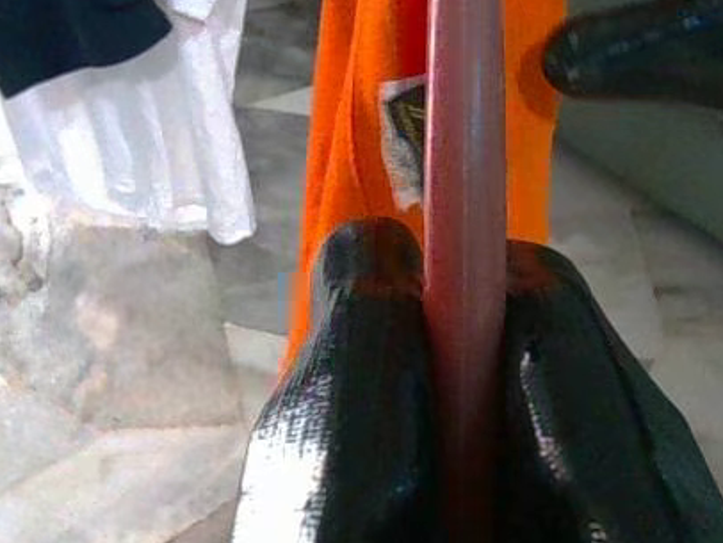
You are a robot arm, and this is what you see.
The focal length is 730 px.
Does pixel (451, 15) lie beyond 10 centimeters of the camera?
No.

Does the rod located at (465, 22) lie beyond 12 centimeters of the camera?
No.

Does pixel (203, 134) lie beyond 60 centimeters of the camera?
Yes.

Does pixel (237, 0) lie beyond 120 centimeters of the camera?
No.

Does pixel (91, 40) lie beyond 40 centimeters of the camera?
Yes.

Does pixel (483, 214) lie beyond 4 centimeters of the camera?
Yes.

